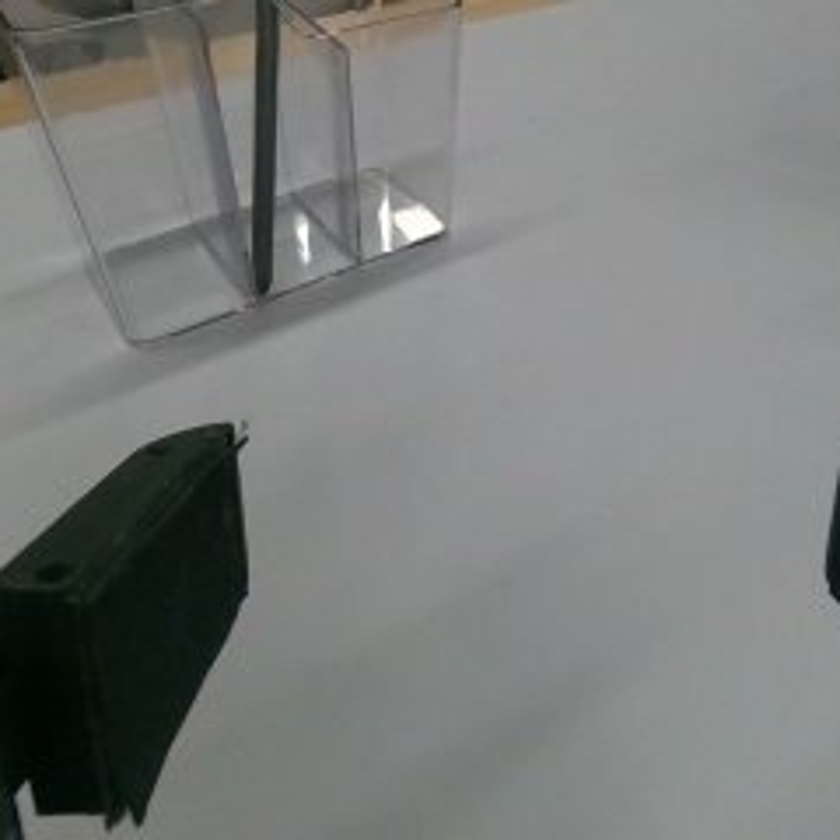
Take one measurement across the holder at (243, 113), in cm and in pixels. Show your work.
Real size ≈ 12.8 cm
Edge pixels: (57, 173), (449, 173)
Apparent size = 449 − 57 = 392 px
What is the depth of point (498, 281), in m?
0.280
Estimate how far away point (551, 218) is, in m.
0.309
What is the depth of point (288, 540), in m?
0.204
